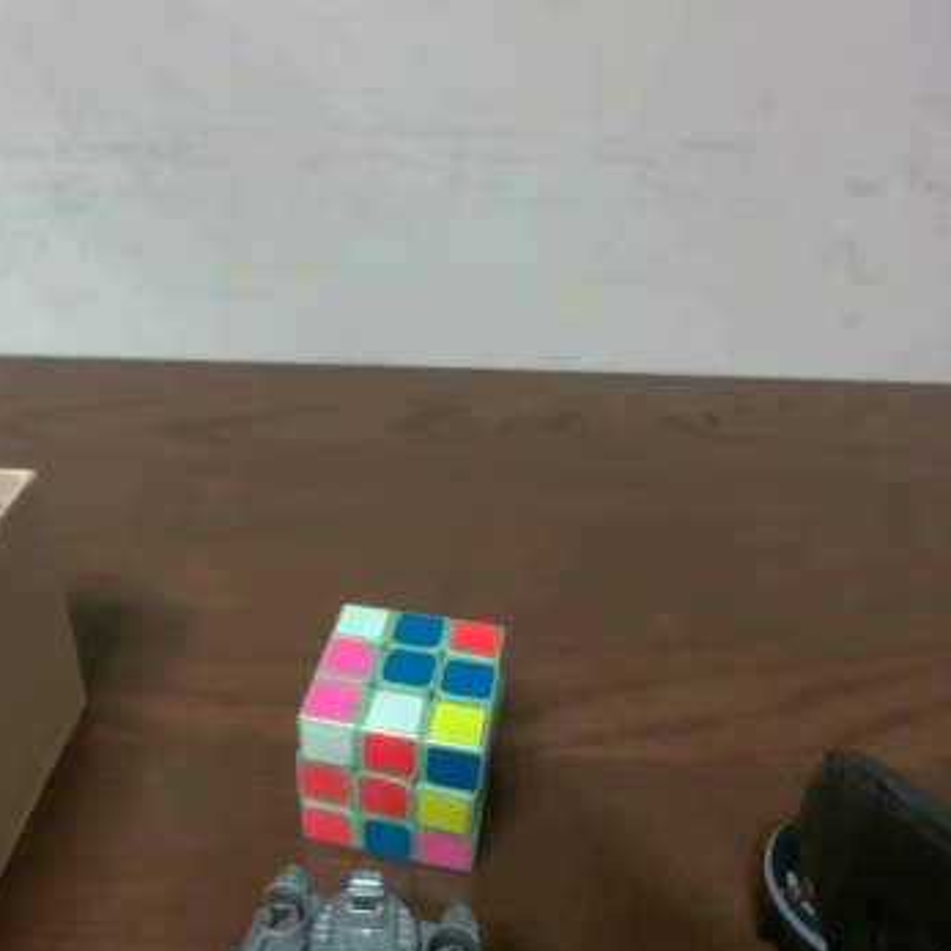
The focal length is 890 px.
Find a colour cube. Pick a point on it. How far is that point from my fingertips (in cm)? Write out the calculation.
Where the fingertips would meet: pixel (373, 816), depth ≈ 9.5 cm
Colour cube: pixel (398, 713), depth ≈ 25.9 cm
Ahead = object depth − fingertip depth = 25.9 − 9.5 = 16.4 cm
Right of the fingertips ≈ 0.7 cm
Down from the fingertips ≈ 3.0 cm
Distance = √(ahead² + right² + down²) = √(16.4² + 0.7² + 3.0²) = 16.7 cm
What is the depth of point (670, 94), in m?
0.520
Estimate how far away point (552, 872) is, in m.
0.279
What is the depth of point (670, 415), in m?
0.558
